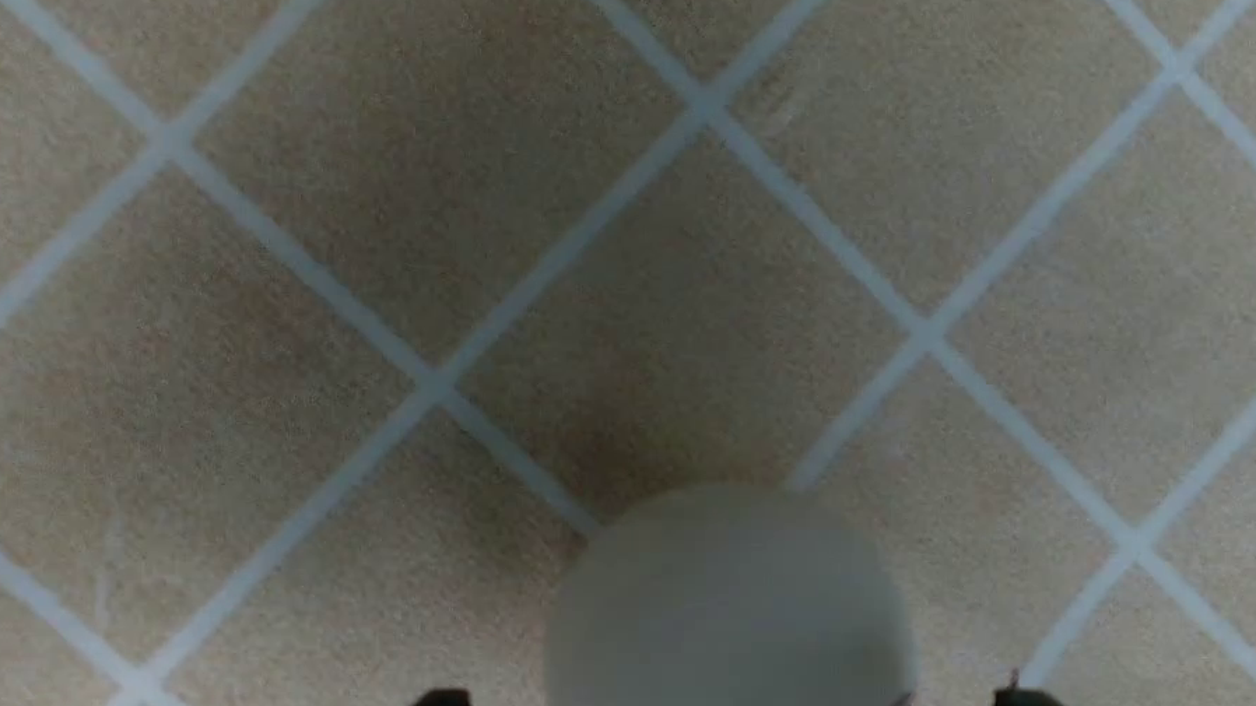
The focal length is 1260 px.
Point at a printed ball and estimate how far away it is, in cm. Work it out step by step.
Pixel: (728, 638)
Edge pixels: (546, 673), (915, 673)
Size in the image = 915 - 546 = 369 px
Actual size ≈ 3.8 cm
Distance from the camera = focal length * actual size / size in the image = 1260 * 3.8 / 369 = 13.0 cm
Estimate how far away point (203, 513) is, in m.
0.145
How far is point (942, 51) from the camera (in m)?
0.158
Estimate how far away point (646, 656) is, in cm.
12.0
